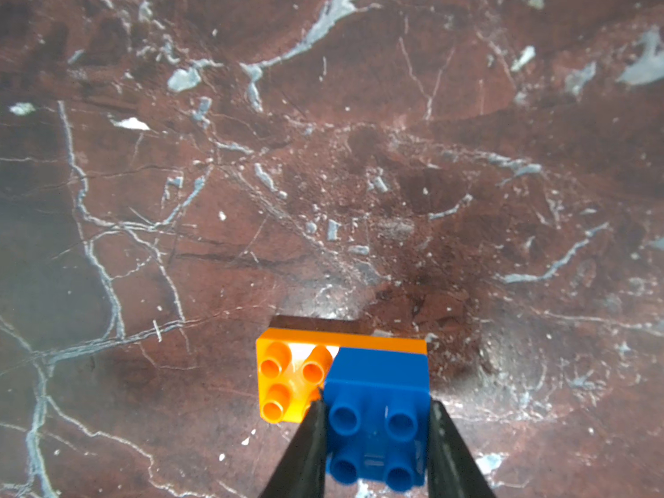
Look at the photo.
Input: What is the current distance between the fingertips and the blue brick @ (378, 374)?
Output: 1.2 cm.
